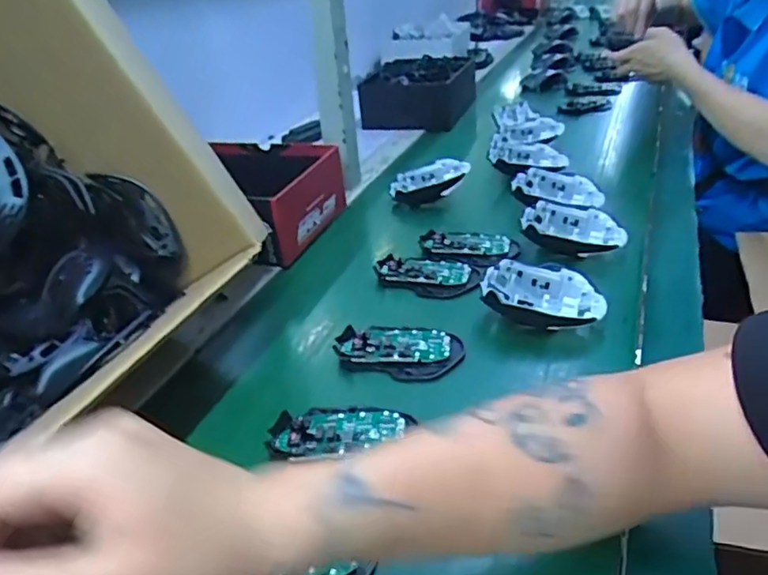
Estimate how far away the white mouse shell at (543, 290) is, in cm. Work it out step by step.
Opposite edges: (479, 287), (608, 306)
Physical size ≈ 12.6 cm
Size in the image = √((608 - 479)² + (306 - 287)²) = 130 px
Focal length ≈ 600 px
Distance = focal length · physical size / size in the image = 600 · 12.6 / 130 = 58.2 cm
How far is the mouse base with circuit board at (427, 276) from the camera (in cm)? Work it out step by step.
Opposite edges: (373, 268), (480, 280)
Physical size ≈ 12.1 cm
Size in the image = √((480 - 373)² + (280 - 268)²) = 108 px
Distance = focal length · physical size / size in the image = 600 · 12.1 / 108 = 67.2 cm
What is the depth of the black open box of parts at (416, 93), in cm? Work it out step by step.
Opposite edges: (357, 91), (475, 94)
Physical size ≈ 24.4 cm
Size in the image = √((475 - 357)² + (94 - 91)²) = 118 px
Distance = focal length · physical size / size in the image = 600 · 24.4 / 118 = 124.1 cm
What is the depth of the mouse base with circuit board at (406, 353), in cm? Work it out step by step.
Opposite edges: (333, 350), (465, 354)
Physical size ≈ 12.3 cm
Size in the image = √((465 - 333)² + (354 - 350)²) = 132 px
Distance = focal length · physical size / size in the image = 600 · 12.3 / 132 = 55.9 cm
